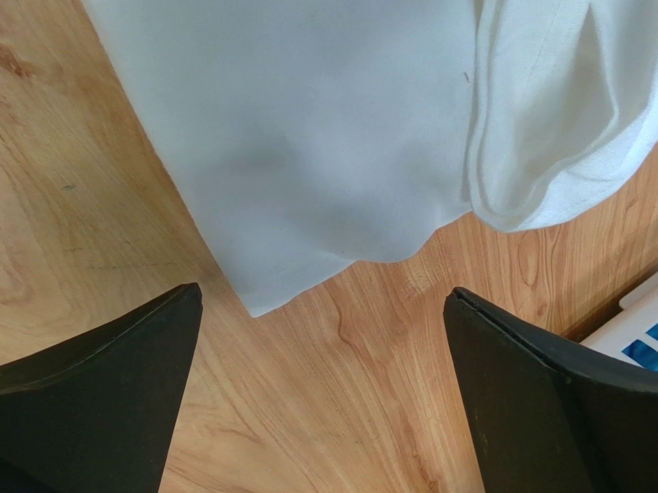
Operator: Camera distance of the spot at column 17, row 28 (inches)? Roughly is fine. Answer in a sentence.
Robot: The range from the camera to the spot at column 17, row 28 is 4 inches.
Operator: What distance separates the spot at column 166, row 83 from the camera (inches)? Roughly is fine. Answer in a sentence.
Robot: The scene depth at the spot at column 166, row 83 is 4 inches.
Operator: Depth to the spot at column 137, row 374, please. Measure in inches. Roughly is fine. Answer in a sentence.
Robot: The distance between the lens and the spot at column 137, row 374 is 4 inches.
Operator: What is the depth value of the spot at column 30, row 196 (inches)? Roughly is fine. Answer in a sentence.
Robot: From the viewpoint of this photo, the spot at column 30, row 196 is 5 inches away.
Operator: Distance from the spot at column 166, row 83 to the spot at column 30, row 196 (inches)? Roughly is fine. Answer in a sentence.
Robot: The distance from the spot at column 30, row 196 to the spot at column 166, row 83 is 2 inches.
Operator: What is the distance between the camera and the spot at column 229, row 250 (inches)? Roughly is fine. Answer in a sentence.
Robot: The distance between the lens and the spot at column 229, row 250 is 5 inches.
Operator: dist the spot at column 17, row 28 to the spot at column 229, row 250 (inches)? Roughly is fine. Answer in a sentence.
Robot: The direct distance between the spot at column 17, row 28 and the spot at column 229, row 250 works out to 3 inches.
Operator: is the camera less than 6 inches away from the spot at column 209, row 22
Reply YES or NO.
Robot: YES
